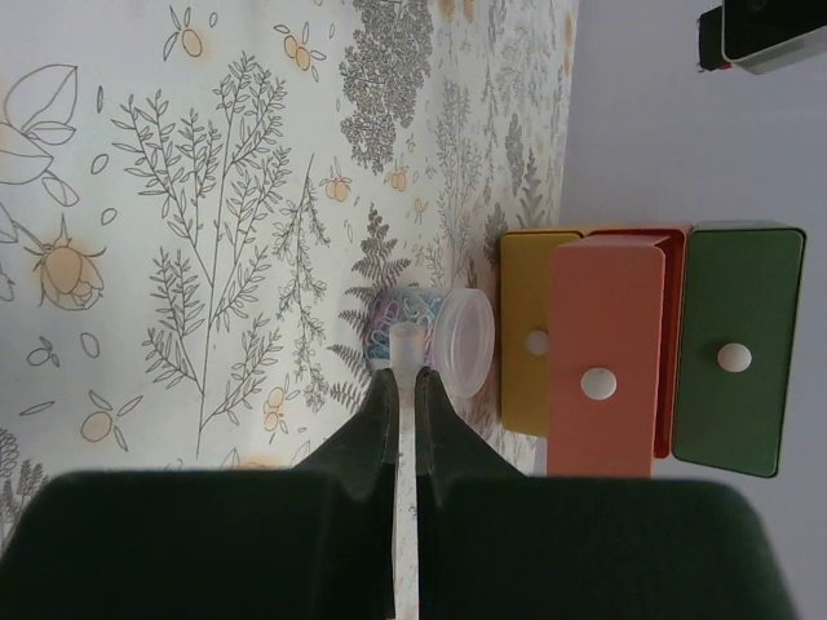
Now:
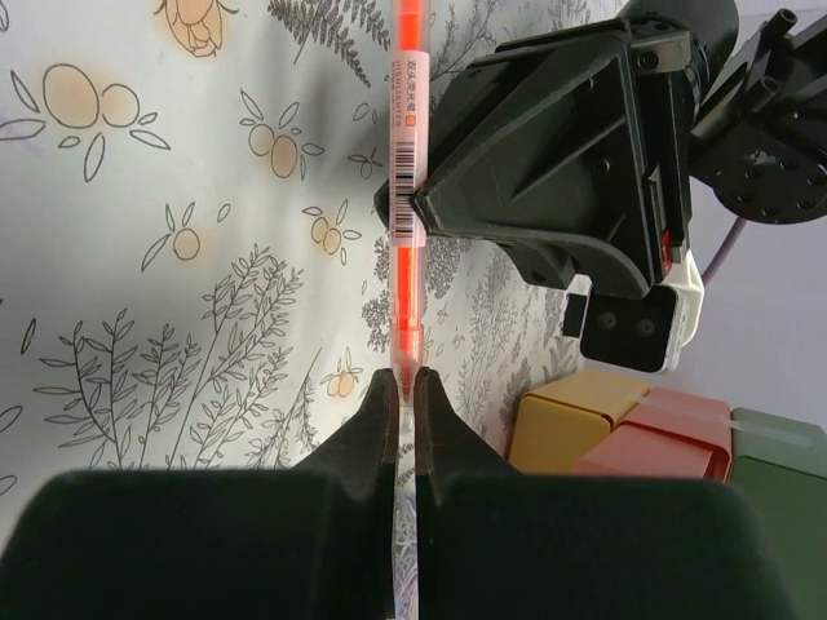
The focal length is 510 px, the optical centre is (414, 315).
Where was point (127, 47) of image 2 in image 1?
out of view
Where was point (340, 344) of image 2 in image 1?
[328, 153]
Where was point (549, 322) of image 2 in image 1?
[514, 171]
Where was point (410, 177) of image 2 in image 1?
moved
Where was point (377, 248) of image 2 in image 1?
[342, 71]
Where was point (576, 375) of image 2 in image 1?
[551, 225]
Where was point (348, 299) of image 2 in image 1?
[326, 113]
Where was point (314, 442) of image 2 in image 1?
[325, 237]
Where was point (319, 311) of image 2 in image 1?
[305, 120]
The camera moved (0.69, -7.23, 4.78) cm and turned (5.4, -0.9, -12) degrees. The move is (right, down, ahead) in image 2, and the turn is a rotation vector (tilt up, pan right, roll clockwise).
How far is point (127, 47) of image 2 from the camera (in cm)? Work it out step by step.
In image 1: out of view, so can't triangulate
Estimated depth ≈ 11.4 cm
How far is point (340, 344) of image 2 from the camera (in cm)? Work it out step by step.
In image 1: (328, 153)
Lens distortion: small
Corrected for the turn = (328, 153) rotated by (-5.4, 0.9, 12) degrees = (368, 192)
Shift in y = 192 − 344 = -152 px
Pixels from centre = 192 − 315 = -123 px
Depth = (focal length × move down − pixels from centre × move ahead) / shift = (510 × (-7.23) − (-123) × 4.78) / (-152) = (-3687.3 − (-587.94)) / (-152) = -3099.36 / (-152) = 20.4 cm
